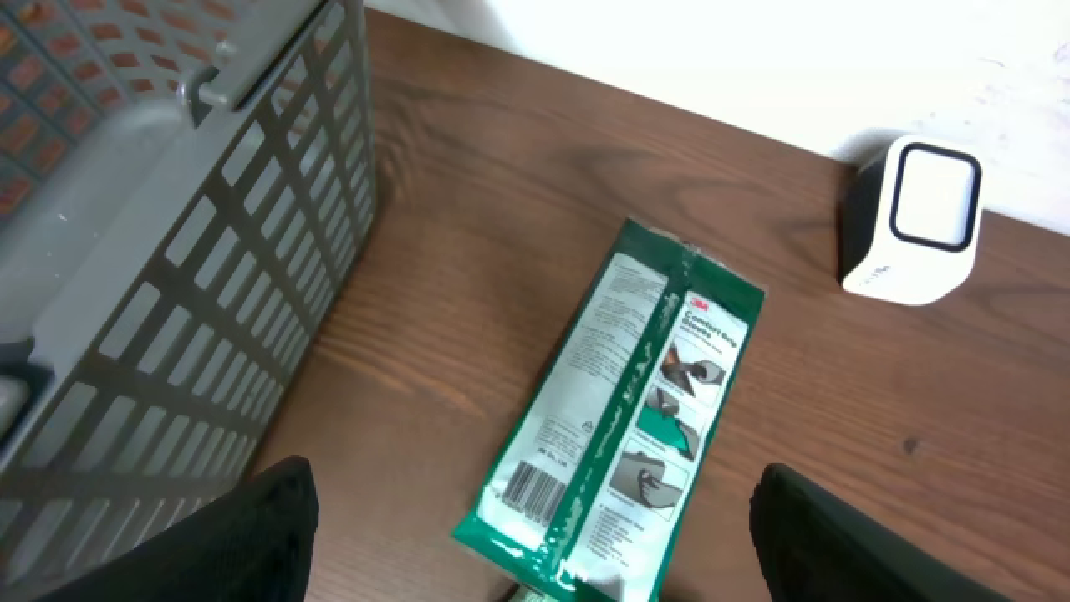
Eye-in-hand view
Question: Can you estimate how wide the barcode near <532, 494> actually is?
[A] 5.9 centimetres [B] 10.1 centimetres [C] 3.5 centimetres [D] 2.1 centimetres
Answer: [C] 3.5 centimetres

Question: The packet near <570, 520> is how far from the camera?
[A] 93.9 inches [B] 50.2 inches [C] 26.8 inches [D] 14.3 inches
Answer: [D] 14.3 inches

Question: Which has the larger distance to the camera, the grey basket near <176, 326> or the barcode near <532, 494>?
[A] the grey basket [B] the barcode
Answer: [B] the barcode

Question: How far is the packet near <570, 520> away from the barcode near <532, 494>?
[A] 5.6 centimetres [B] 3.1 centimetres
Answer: [B] 3.1 centimetres

